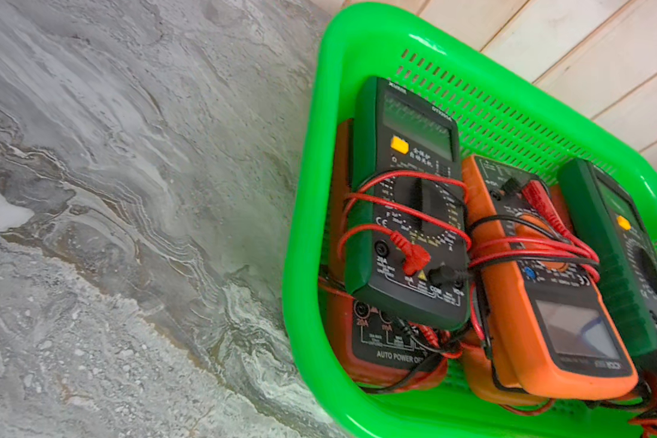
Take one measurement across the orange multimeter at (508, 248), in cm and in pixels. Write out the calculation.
True span ≈ 16.3 cm
Opposite edges: (467, 158), (578, 398)
Span in pixels = √((578 - 467)² + (398 - 158)²) = 264 px
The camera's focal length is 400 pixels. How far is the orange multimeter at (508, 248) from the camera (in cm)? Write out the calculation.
Depth = focal length · true span / span in pixels = 400 · 16.3 / 264 = 24.7 cm
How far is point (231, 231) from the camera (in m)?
0.275
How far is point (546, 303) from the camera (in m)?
0.243
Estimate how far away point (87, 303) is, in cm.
22.3
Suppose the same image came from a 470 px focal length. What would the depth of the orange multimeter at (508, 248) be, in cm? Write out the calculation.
Depth = focal length · true span / span in pixels = 470 · 16.3 / 264 = 29.0 cm
